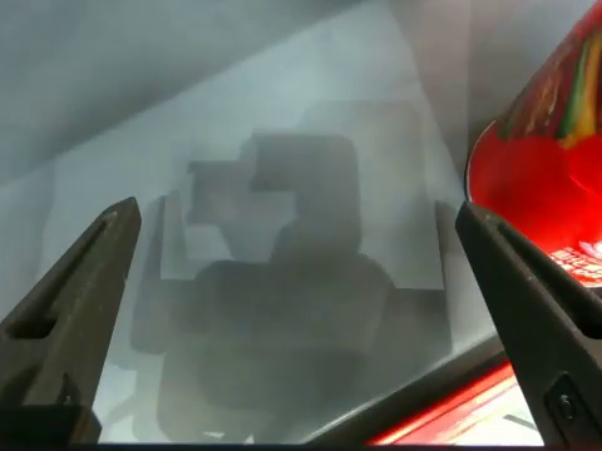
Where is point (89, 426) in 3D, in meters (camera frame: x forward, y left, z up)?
(0.063, 0.034, -0.033)

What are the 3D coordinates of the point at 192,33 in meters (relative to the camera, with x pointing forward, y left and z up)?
(0.184, 0.050, 0.088)

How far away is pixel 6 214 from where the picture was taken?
0.16m

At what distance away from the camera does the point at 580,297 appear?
0.297 feet

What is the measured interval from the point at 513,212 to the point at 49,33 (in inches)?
8.41

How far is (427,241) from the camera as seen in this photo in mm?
150

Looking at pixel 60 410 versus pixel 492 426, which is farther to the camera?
pixel 492 426

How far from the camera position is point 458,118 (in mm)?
165

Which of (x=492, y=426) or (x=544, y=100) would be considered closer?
(x=544, y=100)

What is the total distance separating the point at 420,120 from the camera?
0.17 meters

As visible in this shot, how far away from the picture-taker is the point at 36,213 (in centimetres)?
15.9

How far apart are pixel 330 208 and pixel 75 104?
0.12m

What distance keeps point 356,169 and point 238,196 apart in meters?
0.05

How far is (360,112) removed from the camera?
0.17m

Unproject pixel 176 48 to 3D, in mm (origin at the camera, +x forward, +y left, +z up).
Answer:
(182, 56, 80)

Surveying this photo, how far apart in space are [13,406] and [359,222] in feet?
0.39

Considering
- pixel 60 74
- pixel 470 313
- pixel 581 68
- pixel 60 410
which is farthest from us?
pixel 60 74

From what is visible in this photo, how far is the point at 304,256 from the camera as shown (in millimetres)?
150

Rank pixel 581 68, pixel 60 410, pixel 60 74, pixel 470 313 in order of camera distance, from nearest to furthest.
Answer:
1. pixel 60 410
2. pixel 581 68
3. pixel 470 313
4. pixel 60 74

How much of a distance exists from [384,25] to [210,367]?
0.16 m

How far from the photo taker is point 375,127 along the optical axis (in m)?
0.17

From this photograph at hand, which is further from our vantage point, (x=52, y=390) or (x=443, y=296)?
(x=443, y=296)

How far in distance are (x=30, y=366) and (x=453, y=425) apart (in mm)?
127
